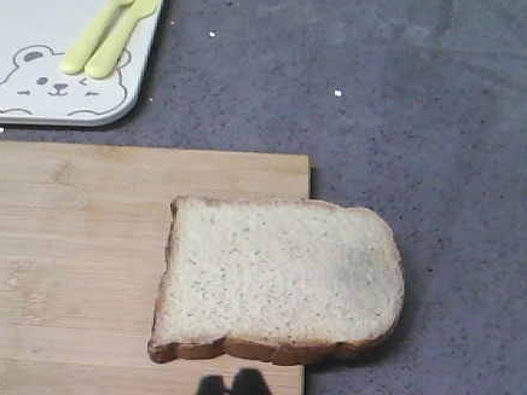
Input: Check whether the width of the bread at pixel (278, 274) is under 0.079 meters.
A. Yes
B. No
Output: B.
